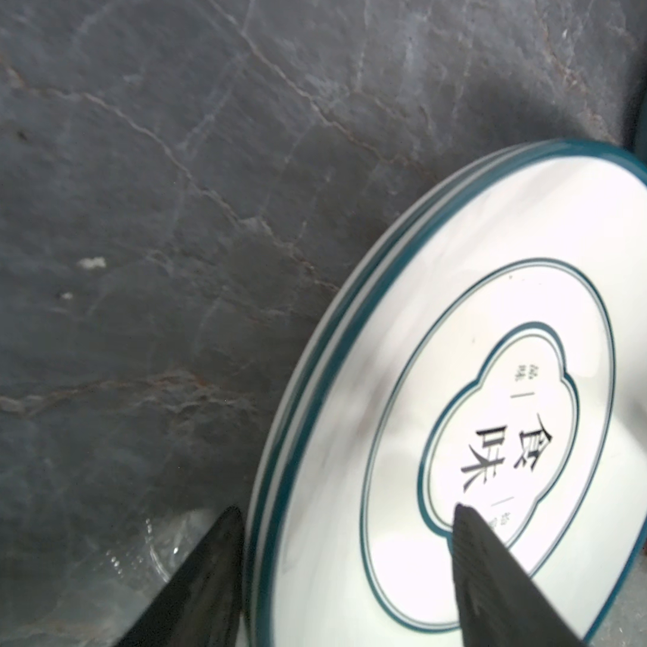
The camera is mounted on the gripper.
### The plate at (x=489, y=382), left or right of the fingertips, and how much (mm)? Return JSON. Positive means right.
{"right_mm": 47}

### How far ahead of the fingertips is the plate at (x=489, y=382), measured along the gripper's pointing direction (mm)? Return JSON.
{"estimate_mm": 44}

